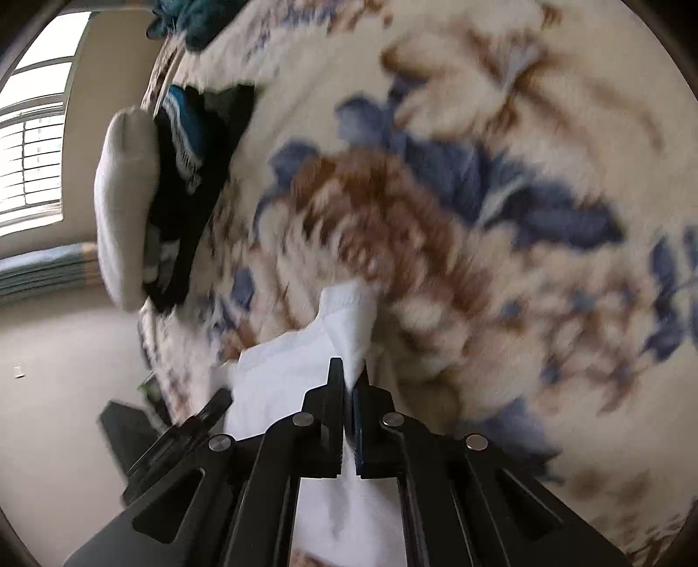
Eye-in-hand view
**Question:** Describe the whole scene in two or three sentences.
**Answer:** A black gripper is holding a piece of white cloth over a large cream fabric printed with brown and blue flowers. More cloth items in white, black and blue lie near the far edge of the floral fabric. Behind them are a pale wall and a bright window with bars.

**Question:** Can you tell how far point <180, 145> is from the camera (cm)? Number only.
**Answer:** 22.4

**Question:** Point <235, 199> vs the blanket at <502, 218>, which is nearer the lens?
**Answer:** blanket at <502, 218>

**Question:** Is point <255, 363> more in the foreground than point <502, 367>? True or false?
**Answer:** false

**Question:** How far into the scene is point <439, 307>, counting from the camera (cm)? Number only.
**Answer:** 13.3

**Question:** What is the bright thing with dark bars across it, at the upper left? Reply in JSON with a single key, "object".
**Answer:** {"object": "window"}

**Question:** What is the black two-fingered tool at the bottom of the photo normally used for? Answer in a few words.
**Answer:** Gripping and picking things up

